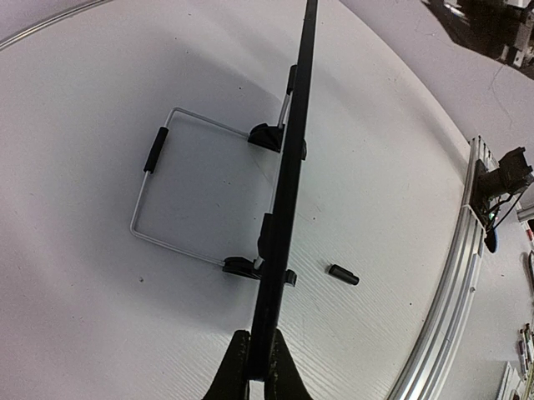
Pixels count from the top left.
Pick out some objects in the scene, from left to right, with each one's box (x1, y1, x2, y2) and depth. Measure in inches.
- small black cylinder: [328, 264, 360, 286]; 12.5 in
- aluminum profile rail: [387, 137, 496, 400]; 12.0 in

